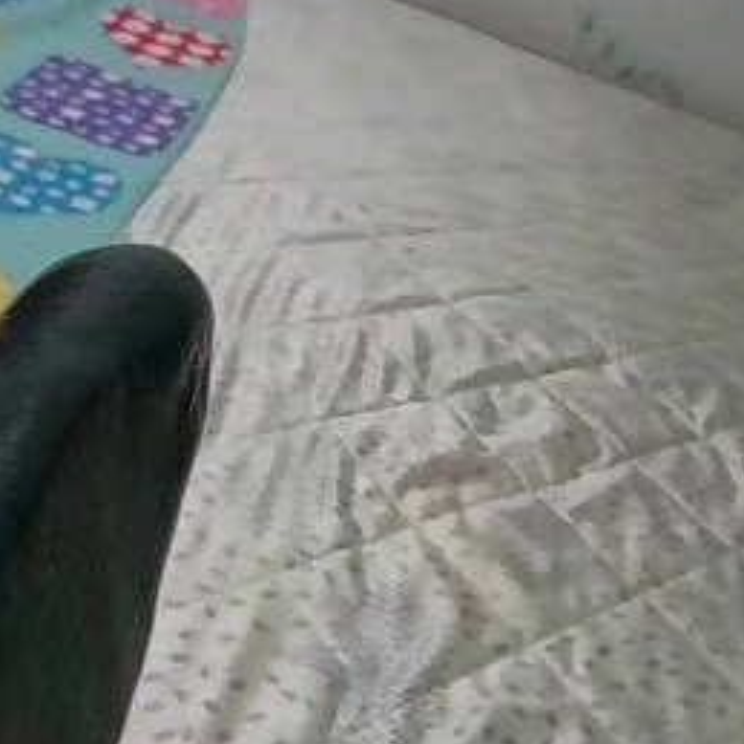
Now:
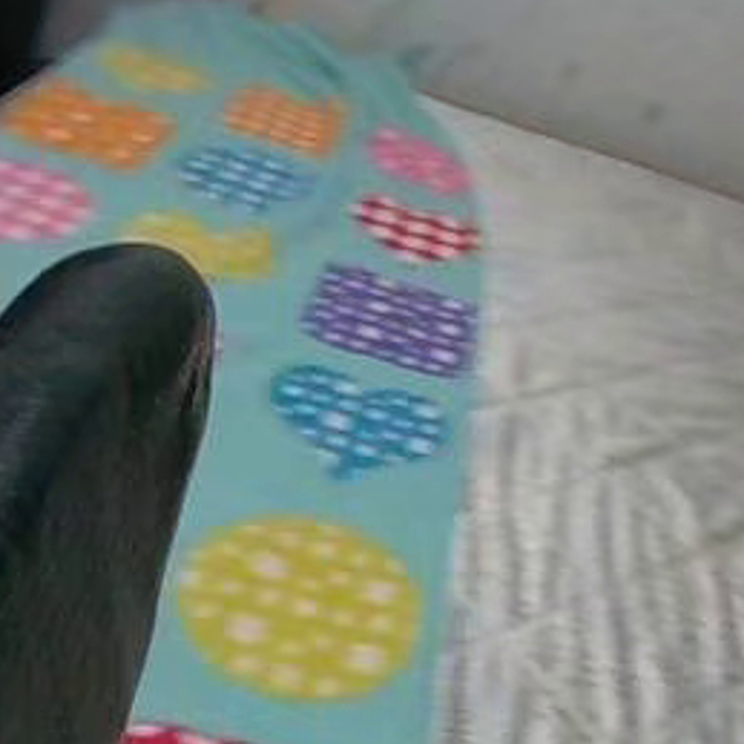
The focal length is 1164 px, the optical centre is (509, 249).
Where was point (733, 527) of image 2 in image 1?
[400, 300]
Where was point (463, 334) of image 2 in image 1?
[177, 125]
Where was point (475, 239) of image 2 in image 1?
[227, 54]
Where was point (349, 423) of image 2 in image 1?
[11, 178]
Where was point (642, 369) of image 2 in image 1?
[362, 172]
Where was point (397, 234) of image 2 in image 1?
[142, 41]
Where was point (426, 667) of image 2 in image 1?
hidden
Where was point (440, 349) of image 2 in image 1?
[146, 134]
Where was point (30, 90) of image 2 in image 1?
out of view
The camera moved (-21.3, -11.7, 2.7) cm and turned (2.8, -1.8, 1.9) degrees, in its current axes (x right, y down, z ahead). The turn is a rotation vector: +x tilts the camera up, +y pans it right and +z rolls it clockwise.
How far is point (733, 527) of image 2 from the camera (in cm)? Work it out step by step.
In image 1: (400, 300)
Lens distortion: small
Without the rotation = (400, 300) rotated by (-2.8, 1.8, -1.9) degrees = (439, 360)
Shift in x = 439 − 733 = -294 px
Pixels from centre = 439 − 509 = -70 px
Depth = (focal length × move right − pixels from centre × move ahead) ÷ shift = (1164 × (-21.3) − (-70) × 2.7) ÷ (-294) = (-24793.2 − (-189)) ÷ (-294) = -24604.2 ÷ (-294) = 83.7 cm
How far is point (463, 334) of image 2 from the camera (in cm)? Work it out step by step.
In image 1: (177, 125)
Lens distortion: small
Without the rotation = (177, 125) rotated by (-2.8, 1.8, -1.9) degrees = (214, 193)
Shift in x = 214 − 463 = -249 px
Pixels from centre = 214 − 509 = -295 px
Depth = (focal length × move right − pixels from centre × move ahead) ÷ shift = (1164 × (-21.3) − (-295) × 2.7) ÷ (-249) = (-24793.2 − (-796.5)) ÷ (-249) = -23996.7 ÷ (-249) = 96.4 cm
